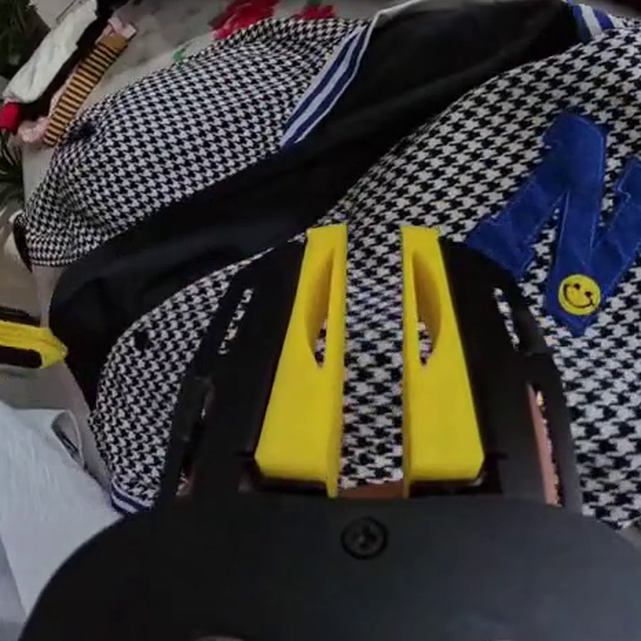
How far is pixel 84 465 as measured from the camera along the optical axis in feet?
1.326

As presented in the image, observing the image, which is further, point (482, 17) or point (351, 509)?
point (482, 17)

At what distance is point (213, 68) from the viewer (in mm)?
388

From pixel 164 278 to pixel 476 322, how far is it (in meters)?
0.328

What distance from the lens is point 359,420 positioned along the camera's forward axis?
0.757 feet

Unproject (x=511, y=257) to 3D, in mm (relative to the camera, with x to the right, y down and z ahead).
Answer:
(126, -38, 235)

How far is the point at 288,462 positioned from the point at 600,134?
0.909 feet

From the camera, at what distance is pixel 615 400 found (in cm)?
17.8

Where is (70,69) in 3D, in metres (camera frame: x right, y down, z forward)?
(-0.628, -0.564, 0.698)

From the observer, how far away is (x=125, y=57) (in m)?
0.719

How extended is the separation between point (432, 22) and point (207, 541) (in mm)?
389

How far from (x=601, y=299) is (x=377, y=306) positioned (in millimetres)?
148

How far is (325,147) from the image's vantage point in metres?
0.311

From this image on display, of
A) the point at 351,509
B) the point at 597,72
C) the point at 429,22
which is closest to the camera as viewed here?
the point at 351,509

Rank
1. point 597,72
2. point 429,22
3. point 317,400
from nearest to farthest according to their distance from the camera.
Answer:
point 317,400 < point 597,72 < point 429,22

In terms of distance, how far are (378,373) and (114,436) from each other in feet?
0.886

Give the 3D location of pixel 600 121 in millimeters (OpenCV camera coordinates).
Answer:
(192, -127, 196)

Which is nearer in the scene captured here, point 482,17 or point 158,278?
point 482,17

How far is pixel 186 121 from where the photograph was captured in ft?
1.225

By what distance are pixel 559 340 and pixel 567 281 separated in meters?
0.039

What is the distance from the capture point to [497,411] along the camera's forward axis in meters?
0.069

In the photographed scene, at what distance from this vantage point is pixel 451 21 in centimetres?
26.1

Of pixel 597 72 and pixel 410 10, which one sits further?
pixel 410 10
